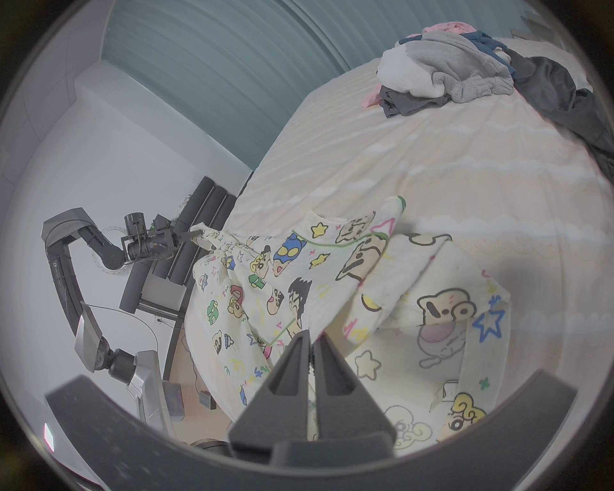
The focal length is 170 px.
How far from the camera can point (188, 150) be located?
4.817 ft

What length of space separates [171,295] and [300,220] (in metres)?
2.124

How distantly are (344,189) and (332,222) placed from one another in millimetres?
67

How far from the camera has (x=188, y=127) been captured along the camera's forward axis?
55.09 inches

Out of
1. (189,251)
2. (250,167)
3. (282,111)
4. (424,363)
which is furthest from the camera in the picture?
(250,167)

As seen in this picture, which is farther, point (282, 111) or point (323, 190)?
point (282, 111)

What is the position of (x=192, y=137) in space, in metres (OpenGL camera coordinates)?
(-1.318, 1.240, -1.463)

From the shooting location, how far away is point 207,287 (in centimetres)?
33.7

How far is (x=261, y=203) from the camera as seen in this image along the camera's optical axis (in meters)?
0.414

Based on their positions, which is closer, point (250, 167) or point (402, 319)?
point (402, 319)

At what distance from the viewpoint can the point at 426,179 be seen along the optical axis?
152 millimetres

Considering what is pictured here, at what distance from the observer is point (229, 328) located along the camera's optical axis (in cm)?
19.9

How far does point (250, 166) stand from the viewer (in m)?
2.063

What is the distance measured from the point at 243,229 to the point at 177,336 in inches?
82.06

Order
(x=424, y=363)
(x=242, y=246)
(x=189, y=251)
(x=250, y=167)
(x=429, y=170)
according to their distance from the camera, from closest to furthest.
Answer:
(x=424, y=363)
(x=429, y=170)
(x=242, y=246)
(x=189, y=251)
(x=250, y=167)

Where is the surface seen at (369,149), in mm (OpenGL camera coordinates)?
(103, 155, -235)

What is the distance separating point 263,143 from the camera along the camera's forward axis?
1.688m

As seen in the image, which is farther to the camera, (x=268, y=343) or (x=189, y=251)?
(x=189, y=251)

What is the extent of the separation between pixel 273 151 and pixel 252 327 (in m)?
0.649

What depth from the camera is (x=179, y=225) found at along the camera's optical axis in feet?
4.805

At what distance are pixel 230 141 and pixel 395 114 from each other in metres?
2.057

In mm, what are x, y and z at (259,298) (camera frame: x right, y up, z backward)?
(-69, -78, -231)

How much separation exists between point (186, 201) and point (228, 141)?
859 millimetres
